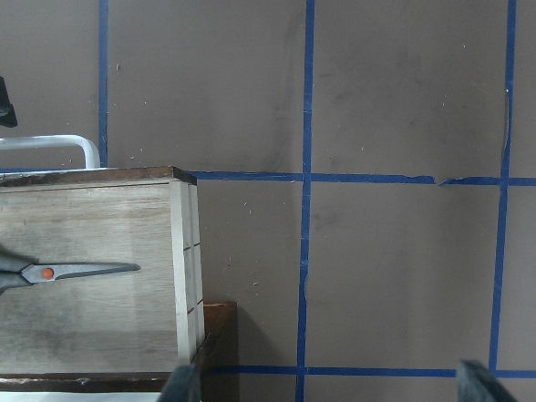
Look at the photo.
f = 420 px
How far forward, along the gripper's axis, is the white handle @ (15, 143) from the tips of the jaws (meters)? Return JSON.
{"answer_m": 0.206}
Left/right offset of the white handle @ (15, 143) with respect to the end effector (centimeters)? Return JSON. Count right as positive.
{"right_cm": -25.0}
